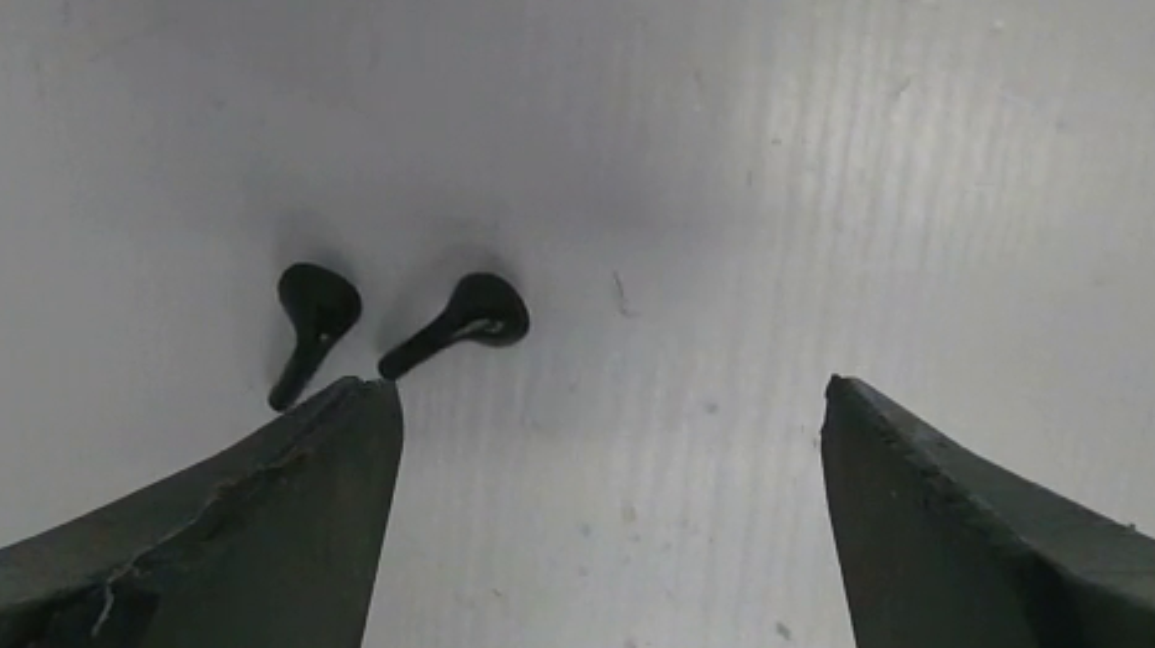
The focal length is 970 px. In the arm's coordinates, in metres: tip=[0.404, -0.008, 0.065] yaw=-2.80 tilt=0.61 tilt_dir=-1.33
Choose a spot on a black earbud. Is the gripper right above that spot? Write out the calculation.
Black earbud: at (485, 312)
Going straight down, the gripper lands at: (592, 306)
Offset right in the image ≈ -0.020 m
Offset up in the image ≈ 0.001 m
Image right, in the arm's axes = (cos(yaw), sin(yaw)) = (cos(-2.80), sin(-2.80)) = (-0.942, -0.335)
Image up, in the arm's axes = (-sin(yaw), cos(yaw)) = (0.335, -0.942)
Move = offset right × image right + offset up × image up = -0.020 × (-0.942, -0.335) + 0.001 × (0.335, -0.942) = (0.019, 0.006) m
New position = tip + move = (0.404, -0.008) + (0.019, 0.006) = (0.423, -0.002) m
Length of the move = √(0.019² + 0.006²) = 0.01992 m
Lined up (within 0.02 m)? 0.01992 < 0.02, so yes
